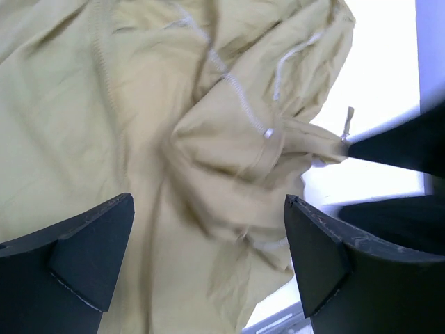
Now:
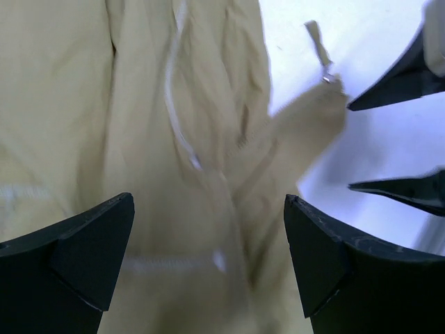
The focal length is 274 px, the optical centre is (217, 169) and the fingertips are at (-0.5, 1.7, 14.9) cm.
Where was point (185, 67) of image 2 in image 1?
[297, 58]
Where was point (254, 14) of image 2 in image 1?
[336, 73]
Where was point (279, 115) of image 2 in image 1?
[314, 128]
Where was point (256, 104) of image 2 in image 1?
[310, 109]
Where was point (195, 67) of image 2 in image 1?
[303, 61]
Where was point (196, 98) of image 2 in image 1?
[293, 74]
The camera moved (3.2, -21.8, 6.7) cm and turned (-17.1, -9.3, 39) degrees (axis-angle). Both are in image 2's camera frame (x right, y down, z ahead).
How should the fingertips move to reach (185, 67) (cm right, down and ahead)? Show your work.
In image 1: (297, 58)
Lens distortion: small
With the camera's turn undone = (297, 58) rotated by (17.1, 9.3, -39) degrees = (222, -108)
Disparity in y = -108 - 67 = -175 px
Pixels from centre = -108 - 169 = -277 px
Depth = (focal length · move down - pixels from centre · move ahead) / disparity = (274 · (-21.8) - (-277) · 6.7) / (-175) = (-5973.2 - (-1855.9)) / (-175) = -4117.3 / (-175) = 23.5 cm
Right of the camera = (x - centre x) · depth / focal length = (185 - 217) · 23.5 / 274 = -2.7 cm
Down from the camera = (y - centre y) · depth / focal length = (67 - 169) · 23.5 / 274 = -8.7 cm
Offset = (right, down, depth) - fingertips = (-2.7, -8.7, 23.5) - (-0.5, 1.7, 14.9) = (-2.2, -10.4, 8.6) cm
If I closed now, would that point be between the fingertips? no
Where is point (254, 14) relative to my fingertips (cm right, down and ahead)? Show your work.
In image 1: (336, 73)
Lens distortion: small
With the camera's turn undone = (336, 73) rotated by (17.1, 9.3, -39) degrees = (274, -132)
Disparity in y = -132 - 14 = -146 px
Pixels from centre = -132 - 169 = -301 px
Depth = (focal length · move down - pixels from centre · move ahead) / disparity = (274 · (-21.8) - (-301) · 6.7) / (-146) = (-5973.2 - (-2016.7)) / (-146) = -3956.5 / (-146) = 27.1 cm
Right of the camera ≈ 3.8 cm
Down from the camera ≈ -15.5 cm
Offset = (right, down, depth) - fingertips = (3.8, -15.5, 27.1) - (-0.5, 1.7, 14.9) = (4.3, -17.2, 12.2) cm
If I closed now, would that point be between the fingertips? no
